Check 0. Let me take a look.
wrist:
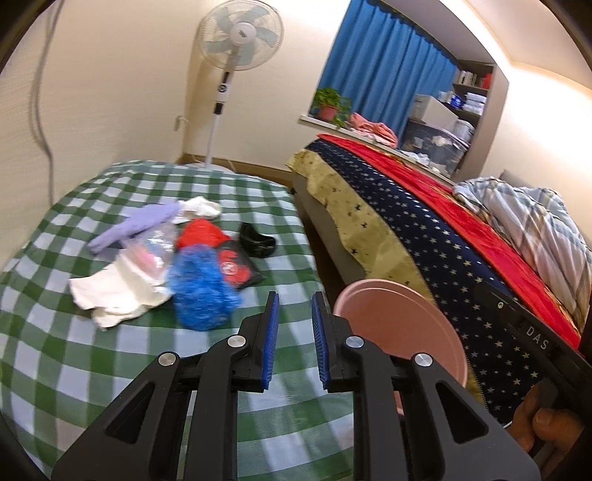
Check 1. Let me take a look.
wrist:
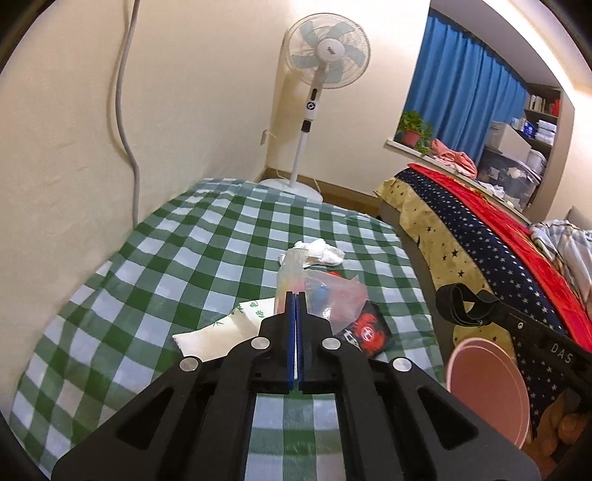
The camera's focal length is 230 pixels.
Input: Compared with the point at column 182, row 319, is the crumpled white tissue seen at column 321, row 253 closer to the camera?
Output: No.
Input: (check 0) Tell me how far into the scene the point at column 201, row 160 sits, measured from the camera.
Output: ~53.2 inches.
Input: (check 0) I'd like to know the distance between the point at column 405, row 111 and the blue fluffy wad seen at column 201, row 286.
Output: ~107.6 inches.
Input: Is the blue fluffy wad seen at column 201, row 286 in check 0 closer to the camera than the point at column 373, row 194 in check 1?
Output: Yes.
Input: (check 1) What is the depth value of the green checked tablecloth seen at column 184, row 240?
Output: ~12.0 inches.
